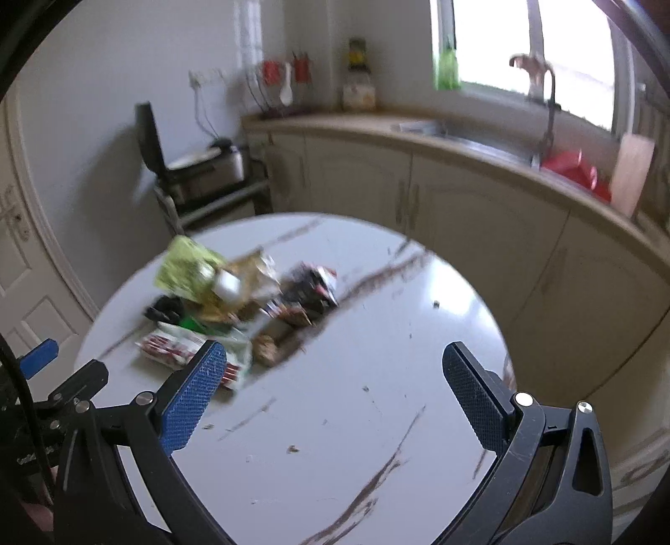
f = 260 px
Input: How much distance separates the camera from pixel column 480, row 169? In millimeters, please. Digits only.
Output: 503
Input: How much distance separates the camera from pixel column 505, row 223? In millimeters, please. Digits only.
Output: 525
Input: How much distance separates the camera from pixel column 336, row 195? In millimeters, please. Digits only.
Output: 902
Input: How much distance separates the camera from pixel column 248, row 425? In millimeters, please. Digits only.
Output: 195
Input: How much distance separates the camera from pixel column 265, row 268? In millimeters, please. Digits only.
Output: 309
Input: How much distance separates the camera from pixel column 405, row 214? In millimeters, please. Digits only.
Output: 740
